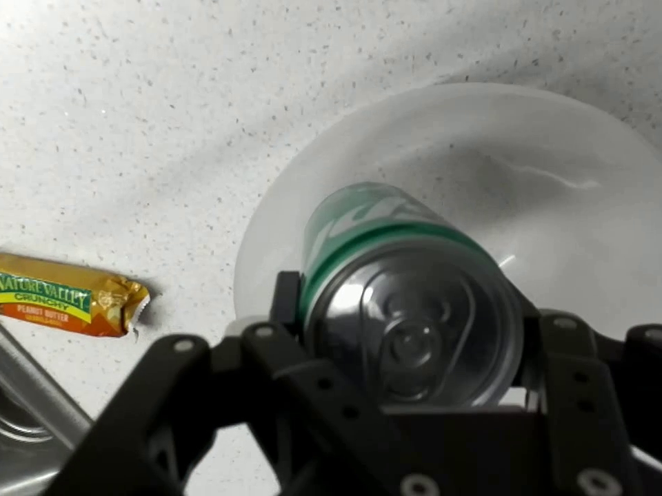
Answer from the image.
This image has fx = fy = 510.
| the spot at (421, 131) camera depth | 27.8 cm |
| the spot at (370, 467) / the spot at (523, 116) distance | 24.4 cm |
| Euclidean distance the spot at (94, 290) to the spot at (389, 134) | 20.0 cm |
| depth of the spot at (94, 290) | 30.3 cm |
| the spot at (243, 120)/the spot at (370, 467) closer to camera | the spot at (370, 467) |
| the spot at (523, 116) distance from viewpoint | 27.5 cm |
